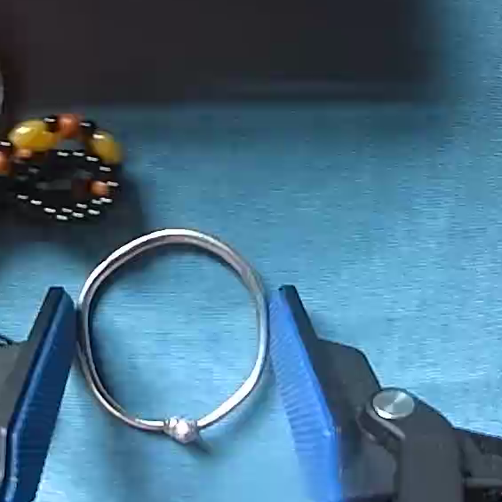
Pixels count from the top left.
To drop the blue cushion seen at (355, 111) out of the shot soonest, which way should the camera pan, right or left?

Left.

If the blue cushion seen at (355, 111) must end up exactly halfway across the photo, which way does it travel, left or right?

Left.

